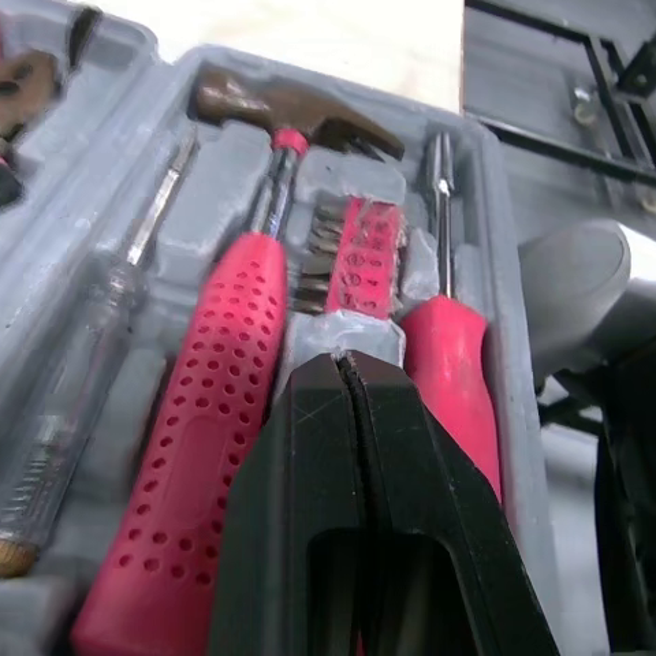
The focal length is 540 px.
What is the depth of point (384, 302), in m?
0.132
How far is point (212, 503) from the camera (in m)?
0.094
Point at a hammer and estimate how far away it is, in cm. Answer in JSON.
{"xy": [146, 607], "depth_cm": 8.1}
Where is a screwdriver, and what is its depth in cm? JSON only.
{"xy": [444, 331], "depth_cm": 13.2}
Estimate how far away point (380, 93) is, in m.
0.201
